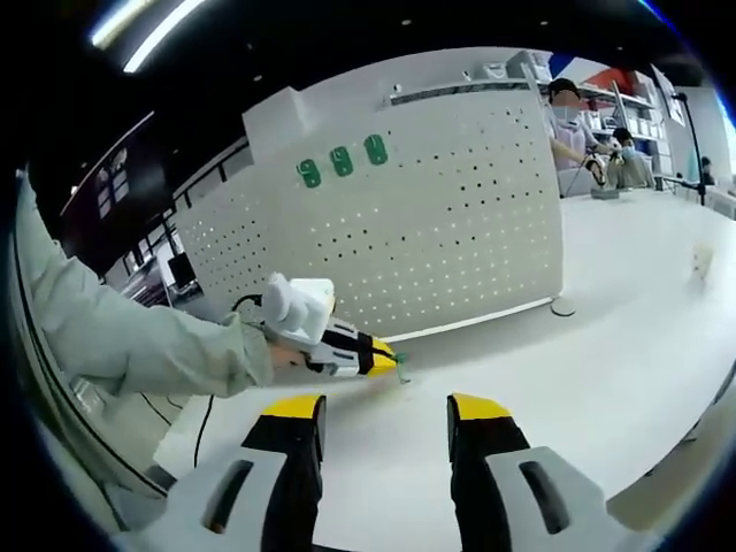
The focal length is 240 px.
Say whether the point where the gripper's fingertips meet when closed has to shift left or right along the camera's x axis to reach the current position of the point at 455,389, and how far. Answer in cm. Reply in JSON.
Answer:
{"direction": "right", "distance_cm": 8.9}

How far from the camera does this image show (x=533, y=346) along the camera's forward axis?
30.6cm

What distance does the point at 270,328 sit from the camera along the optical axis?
23.0 cm

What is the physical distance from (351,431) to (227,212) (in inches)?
16.01

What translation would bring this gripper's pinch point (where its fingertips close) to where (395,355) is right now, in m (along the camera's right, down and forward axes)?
(0.009, 0.050, 0.211)

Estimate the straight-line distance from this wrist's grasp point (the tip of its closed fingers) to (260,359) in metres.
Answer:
0.178

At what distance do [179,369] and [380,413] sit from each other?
254 mm

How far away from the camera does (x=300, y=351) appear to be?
9.88 inches

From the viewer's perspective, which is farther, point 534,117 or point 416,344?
point 416,344

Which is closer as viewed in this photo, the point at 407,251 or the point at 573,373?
the point at 573,373

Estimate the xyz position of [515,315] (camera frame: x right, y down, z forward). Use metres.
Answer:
(0.240, 0.059, 0.385)

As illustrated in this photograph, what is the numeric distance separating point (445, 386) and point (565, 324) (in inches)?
8.88

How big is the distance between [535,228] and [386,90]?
2.747 m

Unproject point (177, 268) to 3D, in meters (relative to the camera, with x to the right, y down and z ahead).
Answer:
(-2.334, -0.163, 2.070)

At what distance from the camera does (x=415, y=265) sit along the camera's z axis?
1.217 ft

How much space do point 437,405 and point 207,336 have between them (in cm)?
28.6

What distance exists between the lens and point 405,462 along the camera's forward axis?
216 mm

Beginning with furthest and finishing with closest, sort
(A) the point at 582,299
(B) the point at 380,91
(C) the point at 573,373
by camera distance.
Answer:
(B) the point at 380,91
(A) the point at 582,299
(C) the point at 573,373

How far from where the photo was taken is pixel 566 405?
198 millimetres

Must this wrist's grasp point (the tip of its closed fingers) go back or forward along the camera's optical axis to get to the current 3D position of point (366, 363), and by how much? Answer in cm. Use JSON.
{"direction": "forward", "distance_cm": 16.4}

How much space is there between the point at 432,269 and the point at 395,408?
0.700 feet

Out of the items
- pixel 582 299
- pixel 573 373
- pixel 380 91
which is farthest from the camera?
pixel 380 91

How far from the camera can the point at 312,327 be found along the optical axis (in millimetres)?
235

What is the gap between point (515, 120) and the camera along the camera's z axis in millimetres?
258

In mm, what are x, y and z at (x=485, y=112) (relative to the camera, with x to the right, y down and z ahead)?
(150, -244, 261)

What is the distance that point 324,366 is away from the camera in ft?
0.878

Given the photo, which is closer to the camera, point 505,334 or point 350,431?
point 350,431
